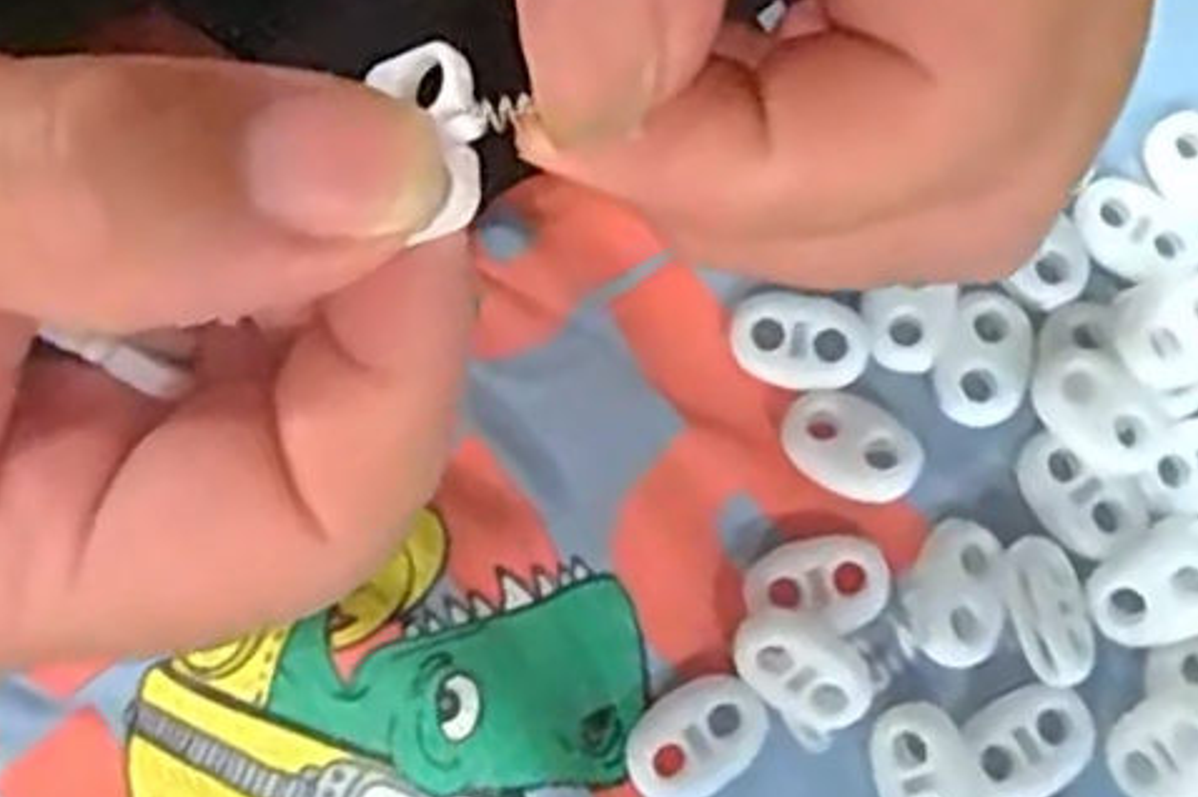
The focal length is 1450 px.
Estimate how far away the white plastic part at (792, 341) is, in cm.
23.4
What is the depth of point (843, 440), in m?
0.23
